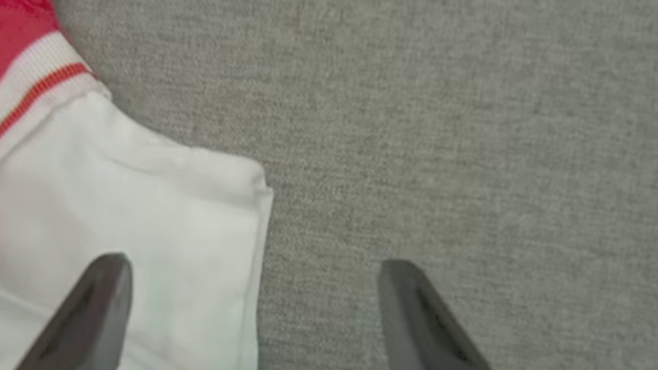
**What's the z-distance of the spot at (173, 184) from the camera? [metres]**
0.141

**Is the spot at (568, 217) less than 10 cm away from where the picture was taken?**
no

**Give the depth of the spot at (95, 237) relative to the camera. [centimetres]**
13.6

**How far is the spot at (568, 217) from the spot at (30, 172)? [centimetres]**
12.5

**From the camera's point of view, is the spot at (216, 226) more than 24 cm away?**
no

